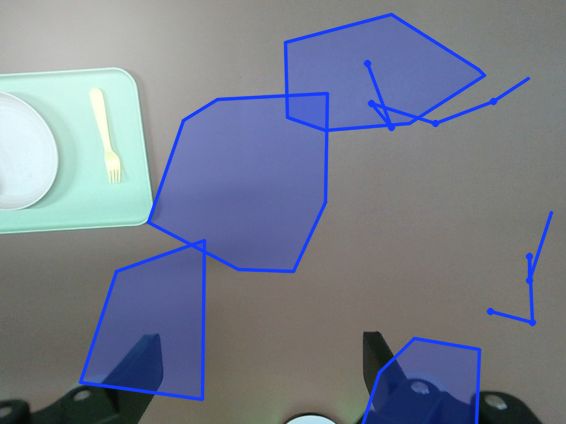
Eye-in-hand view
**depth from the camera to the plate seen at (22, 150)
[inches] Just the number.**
22.9

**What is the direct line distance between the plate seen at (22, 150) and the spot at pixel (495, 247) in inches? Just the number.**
33.5

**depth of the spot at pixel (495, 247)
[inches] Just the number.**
24.3

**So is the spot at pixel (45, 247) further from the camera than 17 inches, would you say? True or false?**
true

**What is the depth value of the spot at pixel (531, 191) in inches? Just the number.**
23.4

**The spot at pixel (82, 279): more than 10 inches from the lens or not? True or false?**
true

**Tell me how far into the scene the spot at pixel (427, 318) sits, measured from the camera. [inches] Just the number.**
25.4

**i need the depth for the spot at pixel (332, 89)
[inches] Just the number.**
22.2

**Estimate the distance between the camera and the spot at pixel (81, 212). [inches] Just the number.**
23.9

